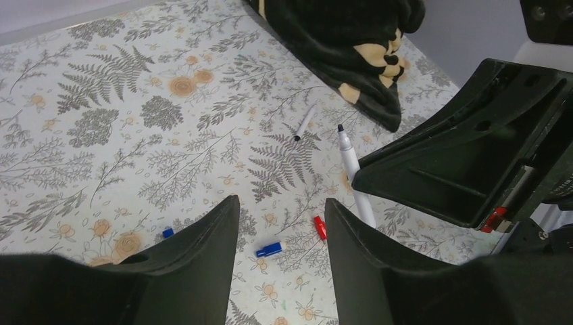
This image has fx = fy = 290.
Query: Work out how far left or right the blue cap near 273,248 is from the claw. Reply in plain English.
Result: For the blue cap near 273,248: 0.7 inches left.
Query: Work out how far left or right the white pen near 346,149 is from the claw. Reply in plain English.
Result: For the white pen near 346,149: 1.5 inches right.
Query: how far do I still have to push forward to be even with the white pen near 346,149
Reply in plain English.
Result: Roughly 1.7 inches.
Query: Along the tool's pointing axis, how far past the tip is the blue cap near 273,248? Reply in plain English.
Result: The blue cap near 273,248 is 3.2 inches ahead.
